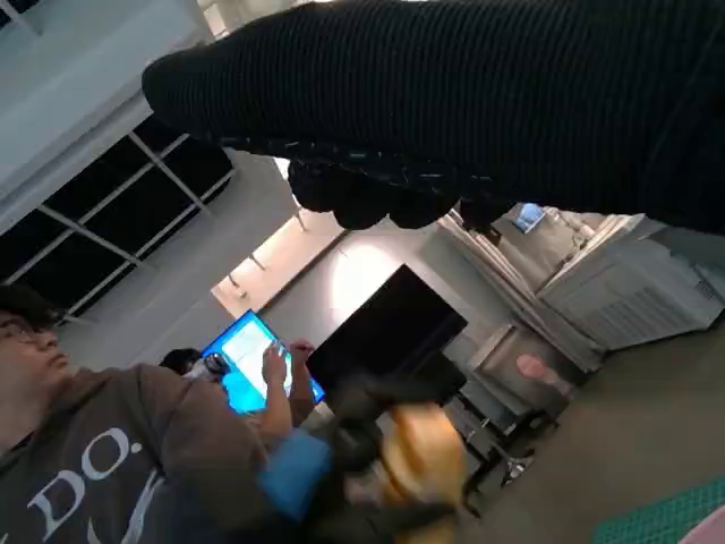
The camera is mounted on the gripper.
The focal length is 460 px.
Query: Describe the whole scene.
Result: The view is tilted and shows an indoor room with pale walls, dark gridded windows and a bright patch of light on the far wall. A person wearing glasses and a dark top is at the left, with a lit blue screen and a large dark screen beyond. A ribbed black shape fills much of the top, and a blurry orange-yellow object is near the bottom.
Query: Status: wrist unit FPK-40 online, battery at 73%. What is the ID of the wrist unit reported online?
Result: FPK-40
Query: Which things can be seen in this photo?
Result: A person in a dark top with white lettering, raised hands, a lit blue screen, a large dark screen, gridded dark windows, a ribbed black shape, a blurry orange-yellow object and a green surface in the corner.
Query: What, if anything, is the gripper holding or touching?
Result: It isn't clear that the gripper is holding anything, though a blurry orange-yellow object is near the bottom of the view.
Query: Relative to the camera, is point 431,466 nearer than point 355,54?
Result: no
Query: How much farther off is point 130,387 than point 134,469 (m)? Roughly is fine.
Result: 0.08 m
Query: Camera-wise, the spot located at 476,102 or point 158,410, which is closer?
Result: the spot located at 476,102
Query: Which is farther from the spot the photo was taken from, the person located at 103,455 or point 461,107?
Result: the person located at 103,455
